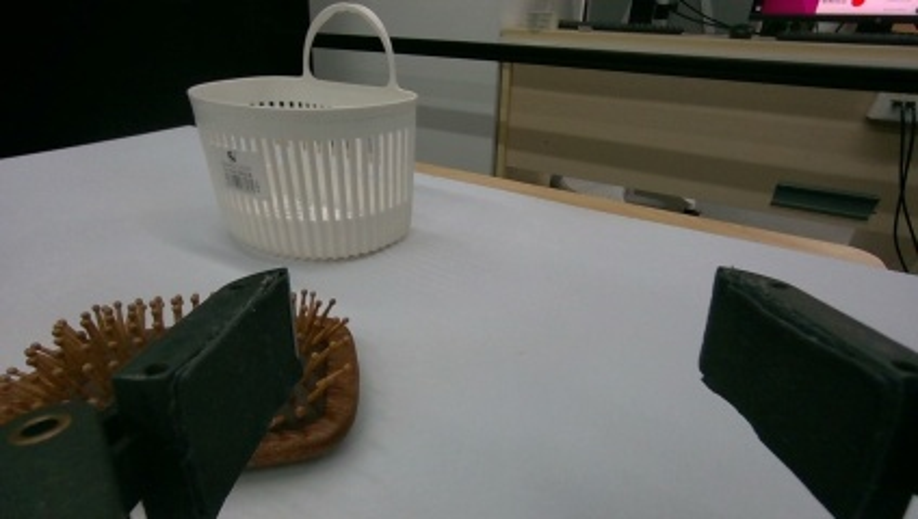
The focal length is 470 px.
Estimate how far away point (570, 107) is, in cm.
140.2
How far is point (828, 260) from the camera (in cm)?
33.8
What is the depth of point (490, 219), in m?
0.393
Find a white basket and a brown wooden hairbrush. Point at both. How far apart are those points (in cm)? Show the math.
White basket: at (308, 139), depth ≈ 27.2 cm
Brown wooden hairbrush: at (74, 366), depth ≈ 18.0 cm
Difference in the image plane ≈ 12.6 cm
Depth difference = 27.2 - 18.0 = 9.2 cm
Total distance = sqrt(difference in the image plane^2 + depth difference^2) = sqrt(12.6^2 + 9.2^2) = 15.6 cm
